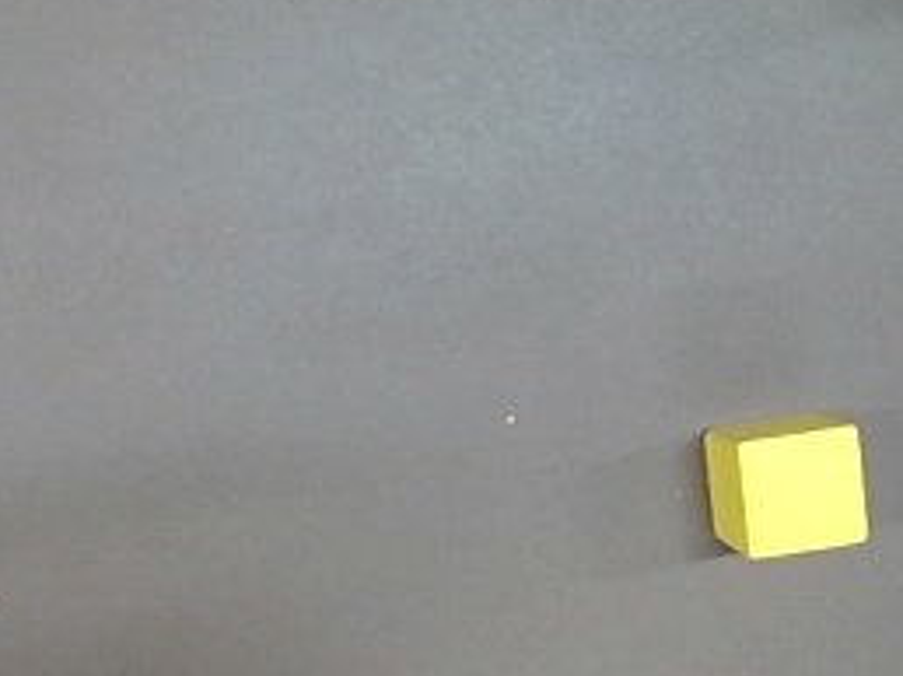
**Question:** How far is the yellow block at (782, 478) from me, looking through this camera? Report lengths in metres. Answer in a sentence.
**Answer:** From where the picture was taken, the yellow block at (782, 478) is about 0.551 metres away.

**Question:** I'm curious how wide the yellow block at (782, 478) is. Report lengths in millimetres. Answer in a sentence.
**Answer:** Measured across, the yellow block at (782, 478) comes to 60 millimetres.

